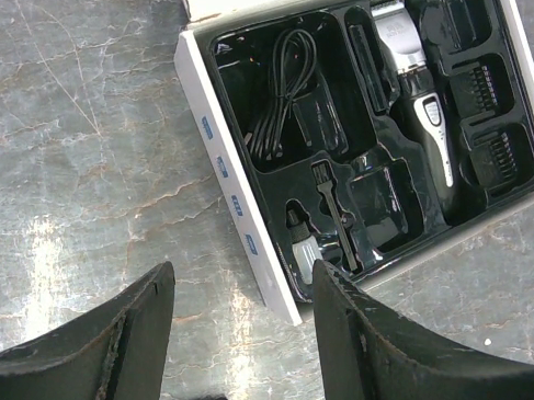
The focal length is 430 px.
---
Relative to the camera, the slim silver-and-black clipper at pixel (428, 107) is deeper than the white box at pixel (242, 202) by 2.1 inches.
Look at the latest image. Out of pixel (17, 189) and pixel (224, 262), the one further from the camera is pixel (224, 262).
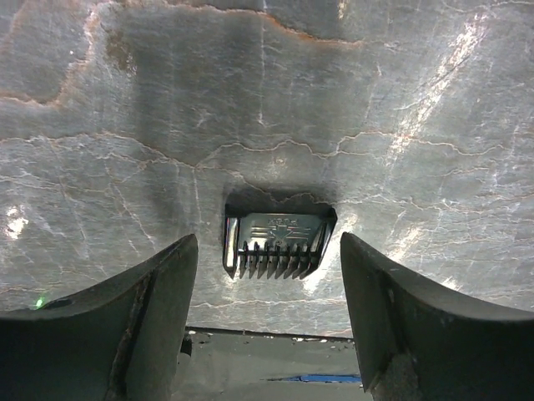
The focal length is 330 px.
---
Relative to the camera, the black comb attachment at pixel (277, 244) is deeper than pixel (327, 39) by 1.9 inches.
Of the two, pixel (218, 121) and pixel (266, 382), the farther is pixel (266, 382).
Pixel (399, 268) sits 4.0 inches from the camera.
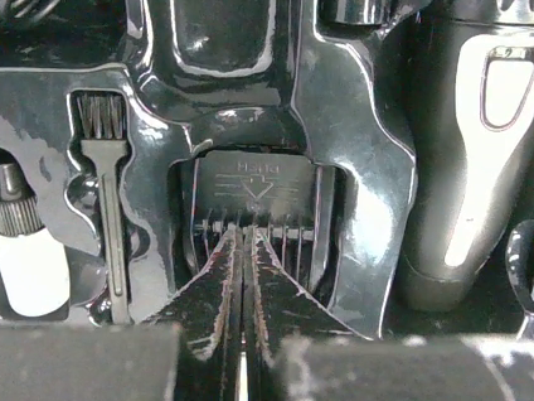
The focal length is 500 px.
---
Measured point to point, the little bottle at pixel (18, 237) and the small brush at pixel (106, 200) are 1.2 inches apart.
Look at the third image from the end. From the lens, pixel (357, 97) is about 12.9 inches away.
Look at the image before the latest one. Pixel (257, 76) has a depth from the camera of 4.3 inches.
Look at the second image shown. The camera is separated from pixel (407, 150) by 5.3 inches.
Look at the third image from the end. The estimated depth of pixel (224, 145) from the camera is 10.9 inches.
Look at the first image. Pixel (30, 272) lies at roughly 11.3 inches from the camera.
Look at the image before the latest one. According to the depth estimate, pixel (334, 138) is 5.0 inches from the camera.
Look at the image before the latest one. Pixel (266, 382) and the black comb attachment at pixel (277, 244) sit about 6.9 inches from each other.
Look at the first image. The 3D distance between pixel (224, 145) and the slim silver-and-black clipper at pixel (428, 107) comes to 6.7 inches.
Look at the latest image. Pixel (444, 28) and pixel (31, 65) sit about 4.4 inches from each other.
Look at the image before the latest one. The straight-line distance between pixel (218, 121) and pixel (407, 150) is 3.0 inches.
